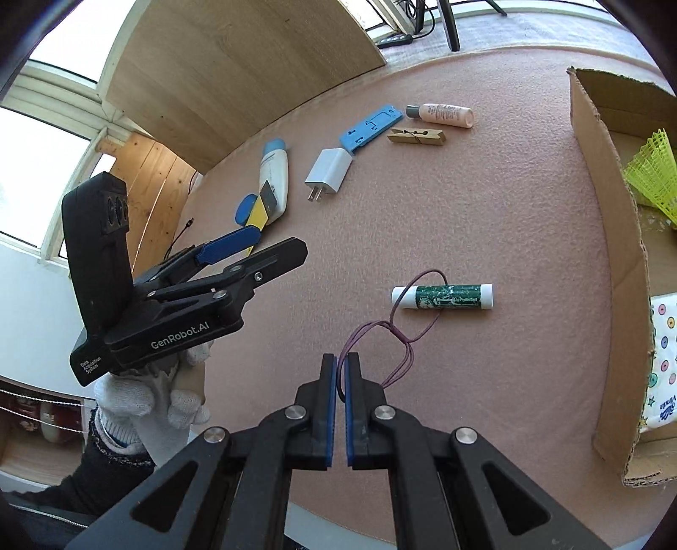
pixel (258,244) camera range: 327 mm
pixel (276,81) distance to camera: 339 mm
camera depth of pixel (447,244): 182 mm
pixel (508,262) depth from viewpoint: 151 mm
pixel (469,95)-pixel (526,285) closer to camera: pixel (526,285)
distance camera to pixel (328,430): 74 mm
